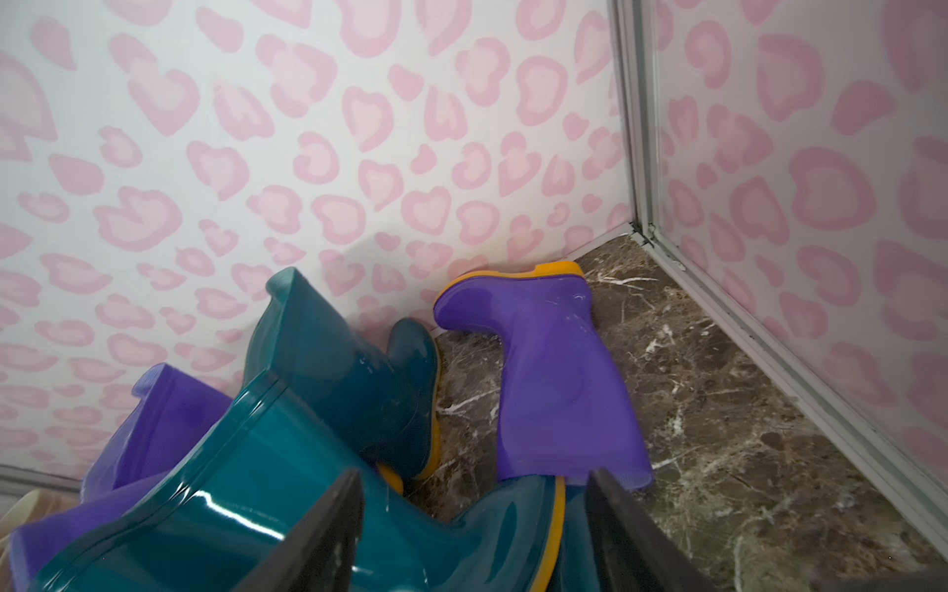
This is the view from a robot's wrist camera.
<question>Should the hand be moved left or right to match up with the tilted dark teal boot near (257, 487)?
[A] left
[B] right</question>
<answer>A</answer>
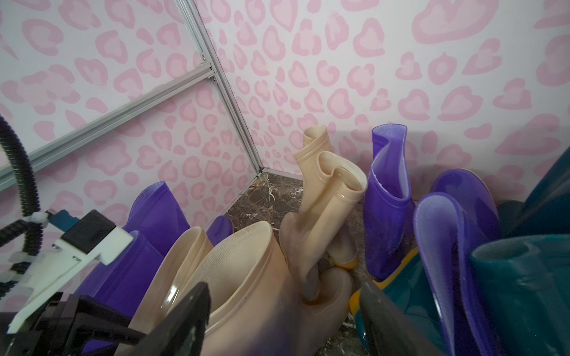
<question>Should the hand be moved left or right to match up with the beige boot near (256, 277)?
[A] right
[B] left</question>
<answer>B</answer>
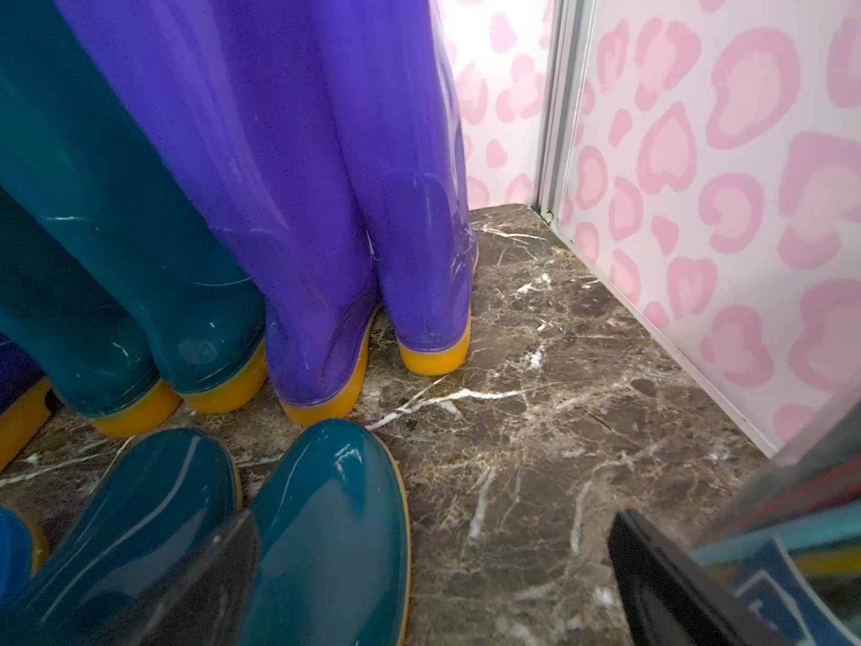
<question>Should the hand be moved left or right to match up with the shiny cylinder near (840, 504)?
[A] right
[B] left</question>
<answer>A</answer>
